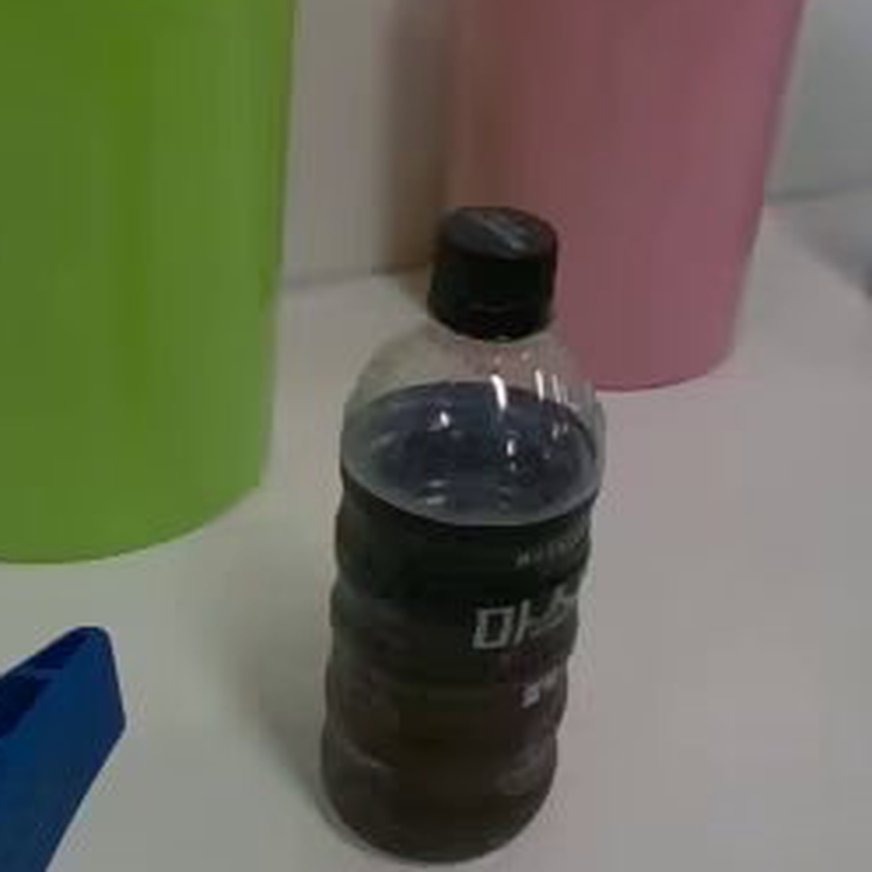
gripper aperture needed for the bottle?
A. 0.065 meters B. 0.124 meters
A
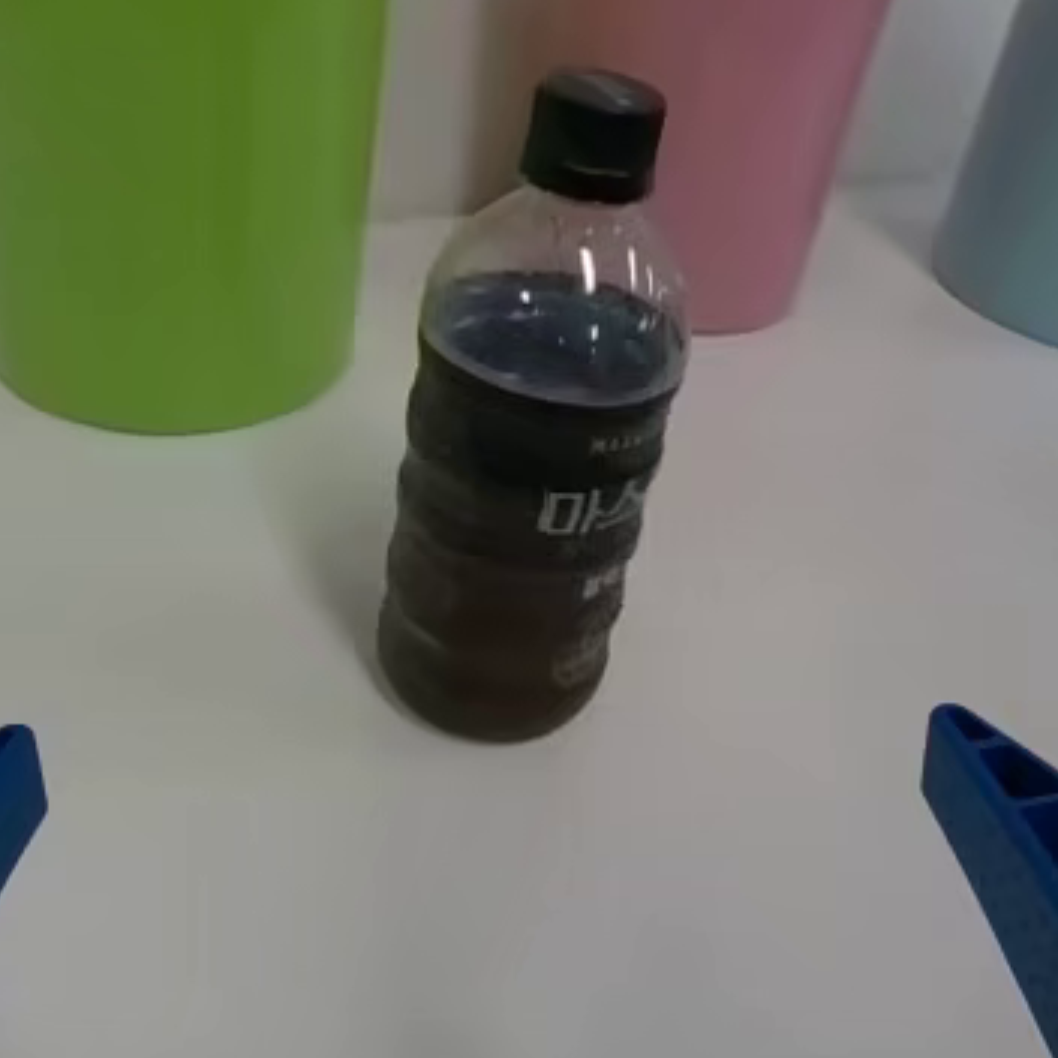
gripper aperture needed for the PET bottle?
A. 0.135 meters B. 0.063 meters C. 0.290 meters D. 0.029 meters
B
